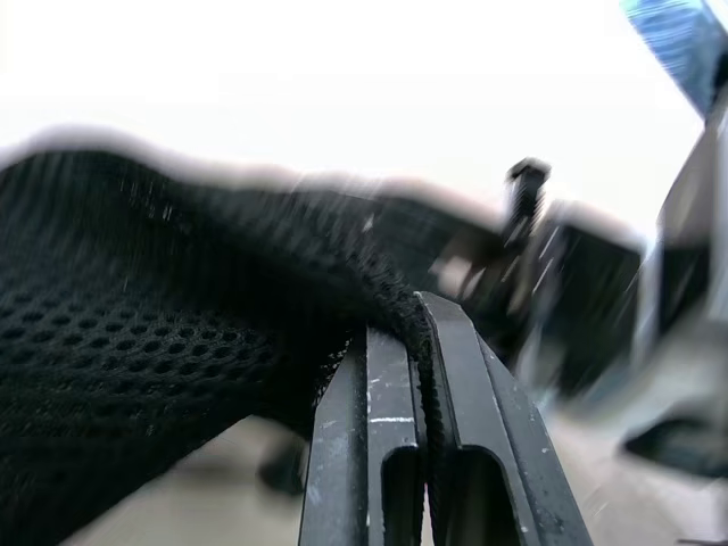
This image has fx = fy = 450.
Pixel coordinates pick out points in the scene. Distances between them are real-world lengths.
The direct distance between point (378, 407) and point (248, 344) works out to 4 cm.
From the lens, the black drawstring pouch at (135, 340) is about 8 cm away.
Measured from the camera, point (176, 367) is 8 cm away.
